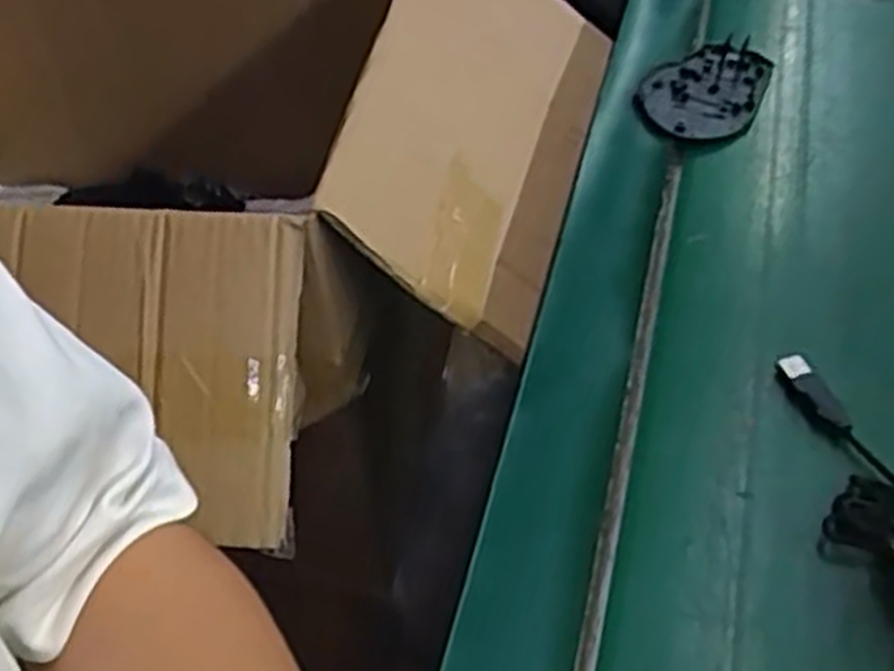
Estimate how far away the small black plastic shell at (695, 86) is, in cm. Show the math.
Edge pixels: (634, 93), (766, 92)
True size ≈ 8.5 cm
Size in the image = √((766 - 634)² + (93 - 92)²) = 132 px
Focal length ≈ 970 px
Distance = focal length × true size / size in the image = 970 × 8.5 / 132 = 62.5 cm
